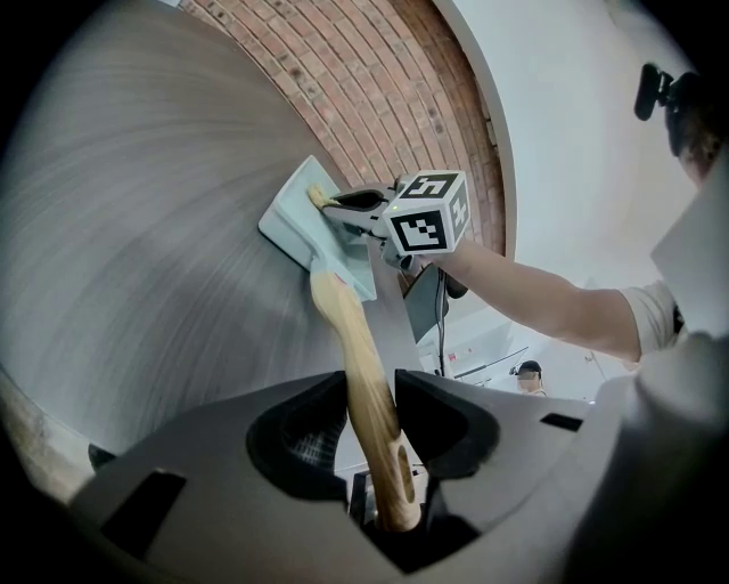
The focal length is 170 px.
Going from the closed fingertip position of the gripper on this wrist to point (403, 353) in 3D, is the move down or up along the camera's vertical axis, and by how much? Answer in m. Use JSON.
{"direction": "down", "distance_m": 0.093}

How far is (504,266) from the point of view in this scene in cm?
21.4

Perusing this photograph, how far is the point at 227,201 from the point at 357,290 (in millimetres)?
148

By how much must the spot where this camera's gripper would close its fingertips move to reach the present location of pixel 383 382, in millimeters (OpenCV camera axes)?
(1, 0, -21)

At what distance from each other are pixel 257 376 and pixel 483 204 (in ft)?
3.465

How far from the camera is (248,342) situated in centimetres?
8.7

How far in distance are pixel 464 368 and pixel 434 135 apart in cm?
219.7

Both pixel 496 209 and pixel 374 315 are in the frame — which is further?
pixel 496 209

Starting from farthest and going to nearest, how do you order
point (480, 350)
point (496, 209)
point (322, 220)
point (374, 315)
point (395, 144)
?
point (480, 350), point (496, 209), point (395, 144), point (374, 315), point (322, 220)

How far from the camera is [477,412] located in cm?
4.4

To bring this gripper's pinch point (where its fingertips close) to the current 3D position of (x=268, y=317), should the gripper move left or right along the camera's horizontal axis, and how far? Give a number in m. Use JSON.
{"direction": "left", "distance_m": 0.076}

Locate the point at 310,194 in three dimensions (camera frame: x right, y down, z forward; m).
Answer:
(-0.086, -0.141, 0.236)

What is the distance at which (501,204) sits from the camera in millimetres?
740

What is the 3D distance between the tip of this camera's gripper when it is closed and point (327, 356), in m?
0.056

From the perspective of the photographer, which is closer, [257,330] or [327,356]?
[257,330]

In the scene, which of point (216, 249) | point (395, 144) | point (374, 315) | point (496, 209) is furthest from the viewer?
point (496, 209)

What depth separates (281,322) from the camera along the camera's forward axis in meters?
0.117

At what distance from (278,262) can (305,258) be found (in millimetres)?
25

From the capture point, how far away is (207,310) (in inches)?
2.81

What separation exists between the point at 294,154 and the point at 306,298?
295mm

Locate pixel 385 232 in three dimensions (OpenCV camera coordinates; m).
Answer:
(0.022, -0.066, 0.198)

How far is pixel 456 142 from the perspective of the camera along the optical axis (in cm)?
54.3

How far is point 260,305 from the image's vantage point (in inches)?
4.16

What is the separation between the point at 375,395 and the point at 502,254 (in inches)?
51.90

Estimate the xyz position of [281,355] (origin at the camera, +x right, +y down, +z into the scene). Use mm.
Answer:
(-57, 46, 105)

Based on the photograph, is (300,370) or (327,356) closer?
(300,370)

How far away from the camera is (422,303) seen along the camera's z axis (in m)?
0.927
